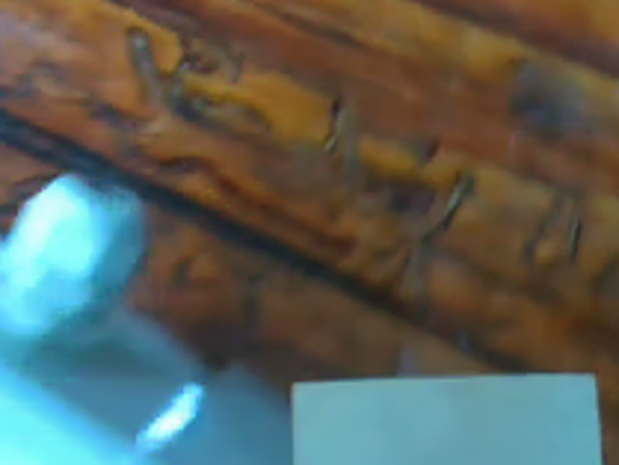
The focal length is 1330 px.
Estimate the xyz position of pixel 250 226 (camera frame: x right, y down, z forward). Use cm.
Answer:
(-2.1, -0.2, 48.4)

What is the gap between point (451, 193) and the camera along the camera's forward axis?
46.7cm

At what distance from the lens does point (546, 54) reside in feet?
1.493

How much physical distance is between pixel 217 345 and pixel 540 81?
0.149 m

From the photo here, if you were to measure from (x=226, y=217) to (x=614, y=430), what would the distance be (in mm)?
157

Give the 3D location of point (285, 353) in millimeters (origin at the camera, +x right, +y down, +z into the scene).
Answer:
(-8, 43, 486)

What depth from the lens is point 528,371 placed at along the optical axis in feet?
1.534

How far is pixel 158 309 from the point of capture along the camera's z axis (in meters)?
0.494

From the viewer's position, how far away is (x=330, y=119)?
1.554ft

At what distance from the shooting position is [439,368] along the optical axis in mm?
475

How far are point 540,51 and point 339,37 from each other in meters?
0.071

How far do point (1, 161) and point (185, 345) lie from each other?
0.093 m

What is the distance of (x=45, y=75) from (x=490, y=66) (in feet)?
0.522

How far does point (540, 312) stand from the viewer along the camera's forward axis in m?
0.465

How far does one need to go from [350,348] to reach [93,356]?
16.6cm

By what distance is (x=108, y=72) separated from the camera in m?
0.488

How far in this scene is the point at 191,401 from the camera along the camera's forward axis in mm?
339

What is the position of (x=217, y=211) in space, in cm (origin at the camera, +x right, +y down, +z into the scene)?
(-3.2, -0.8, 48.5)
